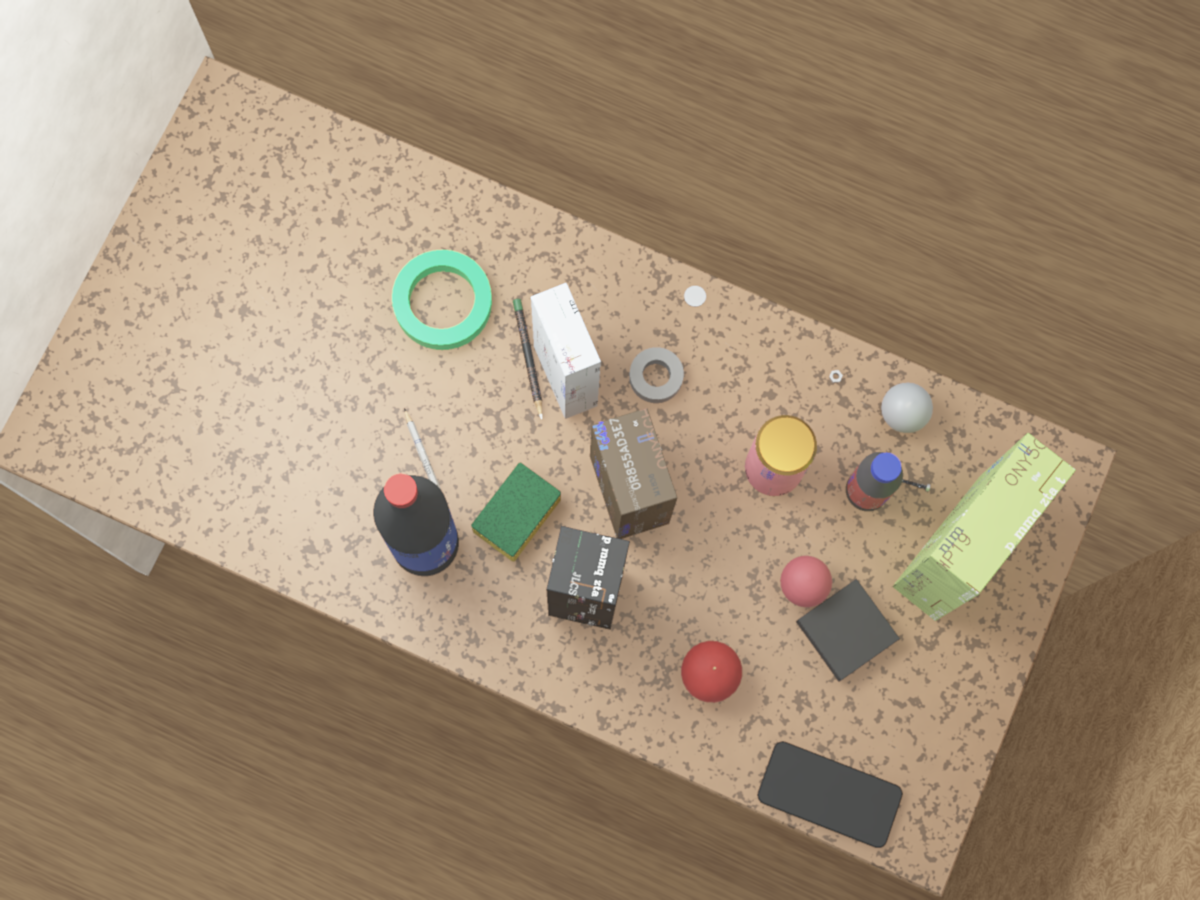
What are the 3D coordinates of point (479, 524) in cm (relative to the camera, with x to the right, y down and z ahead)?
(-13.2, 8.1, 193.1)

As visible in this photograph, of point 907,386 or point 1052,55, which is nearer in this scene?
point 907,386

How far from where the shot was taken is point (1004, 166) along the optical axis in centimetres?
294.0

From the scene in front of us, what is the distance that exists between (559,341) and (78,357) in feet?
1.902

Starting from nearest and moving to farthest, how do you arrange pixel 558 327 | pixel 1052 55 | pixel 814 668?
pixel 558 327
pixel 814 668
pixel 1052 55

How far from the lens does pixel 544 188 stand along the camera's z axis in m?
2.916

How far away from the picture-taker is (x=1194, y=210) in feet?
9.610

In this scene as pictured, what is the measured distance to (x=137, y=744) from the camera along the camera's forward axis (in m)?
2.706

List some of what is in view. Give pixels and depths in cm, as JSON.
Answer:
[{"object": "phone", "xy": [830, 794], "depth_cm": 190.6}, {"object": "pencil", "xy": [420, 449], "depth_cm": 198.2}]

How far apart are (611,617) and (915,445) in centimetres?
42.0

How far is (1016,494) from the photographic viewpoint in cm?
177.2

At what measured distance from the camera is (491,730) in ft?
8.926

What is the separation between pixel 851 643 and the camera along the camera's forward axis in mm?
1929

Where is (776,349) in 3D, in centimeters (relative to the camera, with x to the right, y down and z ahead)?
(20.2, -11.5, 202.4)

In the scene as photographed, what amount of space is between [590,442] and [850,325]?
1058 millimetres

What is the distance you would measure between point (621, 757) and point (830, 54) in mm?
1222

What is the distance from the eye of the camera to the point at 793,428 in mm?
1878

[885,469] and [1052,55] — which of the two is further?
[1052,55]
